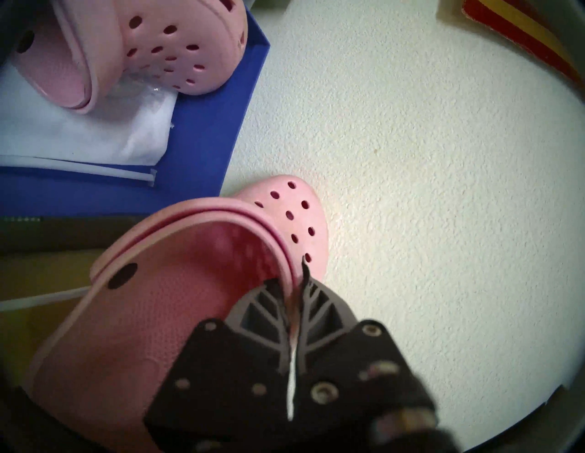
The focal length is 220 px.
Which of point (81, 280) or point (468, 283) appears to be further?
point (468, 283)

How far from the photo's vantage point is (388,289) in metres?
0.20

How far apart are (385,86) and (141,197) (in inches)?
9.54

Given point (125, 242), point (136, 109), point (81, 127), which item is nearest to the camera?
point (125, 242)

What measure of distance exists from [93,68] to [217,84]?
10.8cm

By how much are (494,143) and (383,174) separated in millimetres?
107

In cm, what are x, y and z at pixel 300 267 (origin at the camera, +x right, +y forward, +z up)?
(0.6, 11.6, -2.4)

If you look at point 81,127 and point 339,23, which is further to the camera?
point 339,23

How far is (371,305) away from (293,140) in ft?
0.60

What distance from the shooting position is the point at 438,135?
0.607 ft

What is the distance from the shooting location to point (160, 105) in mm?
184

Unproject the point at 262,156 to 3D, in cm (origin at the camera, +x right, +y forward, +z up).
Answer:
(-2.9, 24.4, 7.2)

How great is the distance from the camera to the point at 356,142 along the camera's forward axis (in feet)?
0.69

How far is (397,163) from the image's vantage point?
197mm

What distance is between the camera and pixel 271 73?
0.800ft

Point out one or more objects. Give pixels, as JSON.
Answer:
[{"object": "pink clog", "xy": [196, 284]}]

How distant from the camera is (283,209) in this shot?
0.17 meters

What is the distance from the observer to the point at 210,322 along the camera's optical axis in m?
0.08
